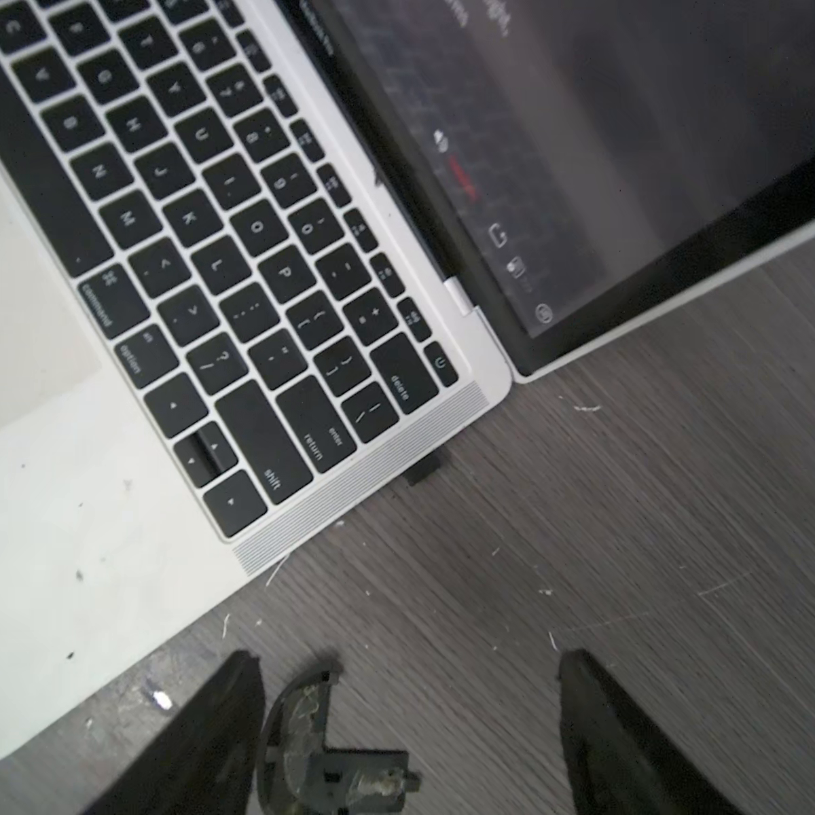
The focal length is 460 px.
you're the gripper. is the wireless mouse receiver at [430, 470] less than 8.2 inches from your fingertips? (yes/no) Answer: Yes.
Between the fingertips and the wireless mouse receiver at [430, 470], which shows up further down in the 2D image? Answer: The fingertips.
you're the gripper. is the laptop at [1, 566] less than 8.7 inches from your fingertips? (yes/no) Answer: Yes.
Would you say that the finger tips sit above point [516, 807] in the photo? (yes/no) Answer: Yes.
